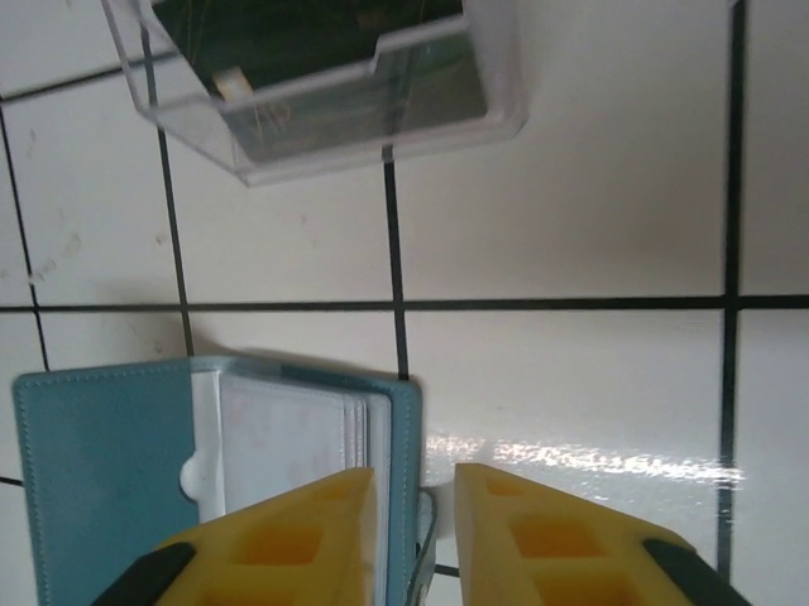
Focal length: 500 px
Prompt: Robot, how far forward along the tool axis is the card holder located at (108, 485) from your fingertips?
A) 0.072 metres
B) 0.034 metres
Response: A) 0.072 metres

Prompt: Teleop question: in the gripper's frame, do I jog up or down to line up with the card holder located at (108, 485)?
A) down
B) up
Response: A) down

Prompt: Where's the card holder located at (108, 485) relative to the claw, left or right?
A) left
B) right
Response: A) left

